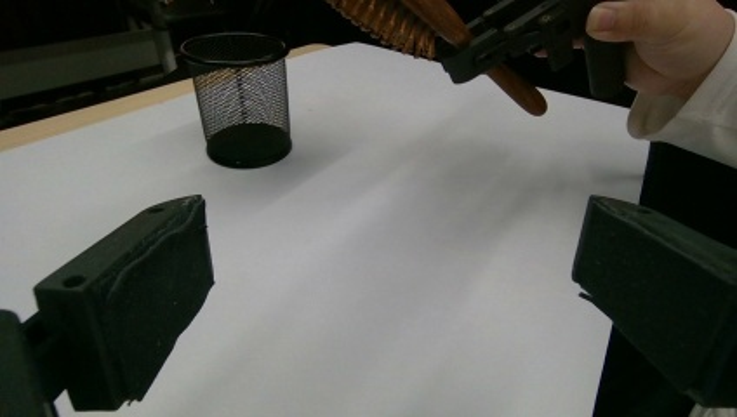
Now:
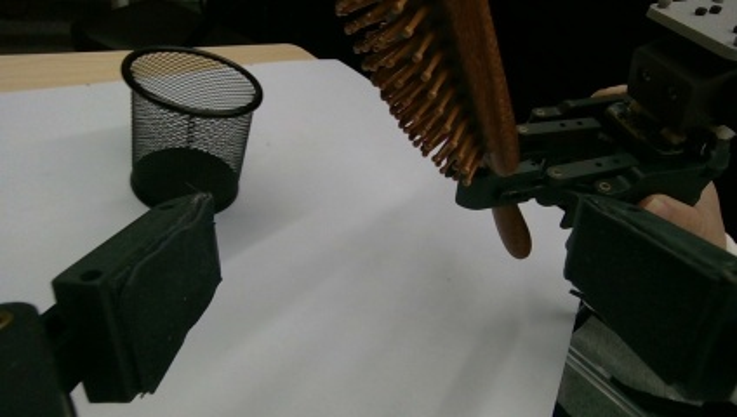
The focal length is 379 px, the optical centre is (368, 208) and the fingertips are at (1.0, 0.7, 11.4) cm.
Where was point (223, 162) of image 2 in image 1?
[274, 126]
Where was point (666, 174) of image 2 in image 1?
out of view
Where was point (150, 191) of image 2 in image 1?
[223, 156]
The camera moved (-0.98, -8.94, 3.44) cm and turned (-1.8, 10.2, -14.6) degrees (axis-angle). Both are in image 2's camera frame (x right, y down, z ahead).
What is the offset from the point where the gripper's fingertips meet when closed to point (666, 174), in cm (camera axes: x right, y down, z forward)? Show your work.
Match in image 1: out of view, so can't triangulate
Depth ≈ 18.5 cm
Right of the camera ≈ 14.8 cm
Down from the camera ≈ -1.7 cm
From the fingertips = (right, down, depth) - fingertips = (14.8, -1.7, 18.5) - (1.0, 0.7, 11.4) = (13.8, -2.4, 7.1) cm
Between the fingers? no
